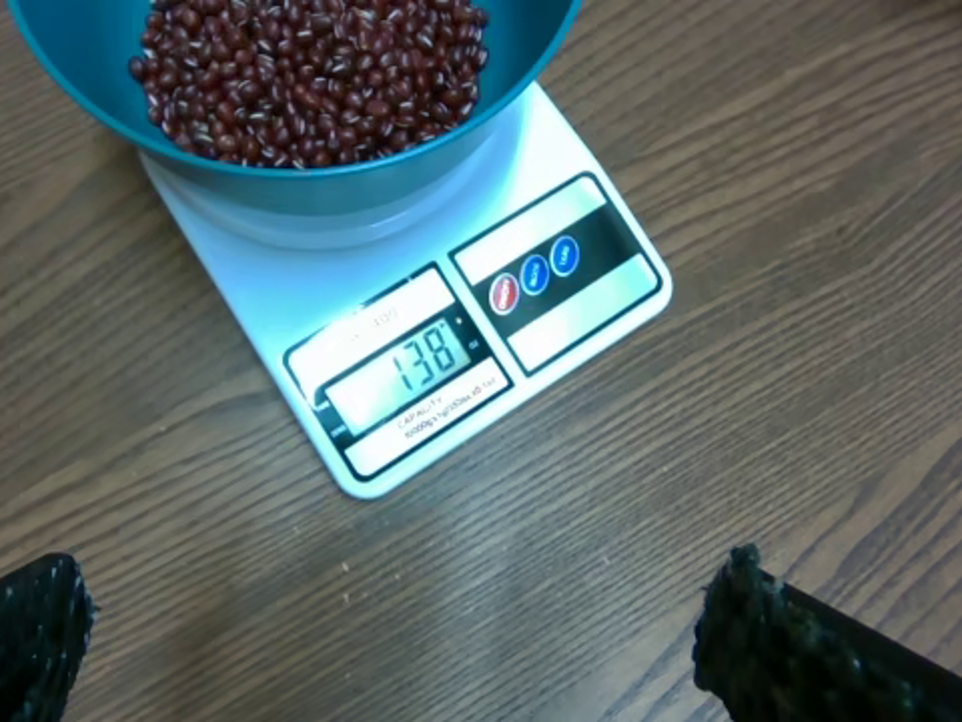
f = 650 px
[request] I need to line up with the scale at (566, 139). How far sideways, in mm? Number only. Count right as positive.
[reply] 63
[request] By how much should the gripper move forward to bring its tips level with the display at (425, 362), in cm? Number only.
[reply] 14.5
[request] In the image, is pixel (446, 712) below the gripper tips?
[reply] yes
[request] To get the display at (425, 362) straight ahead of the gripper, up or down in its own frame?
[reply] down
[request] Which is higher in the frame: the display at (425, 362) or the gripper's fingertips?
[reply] the display at (425, 362)
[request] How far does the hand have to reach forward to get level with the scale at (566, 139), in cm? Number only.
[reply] 19.9
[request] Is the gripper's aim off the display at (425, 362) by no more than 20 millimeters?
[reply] no
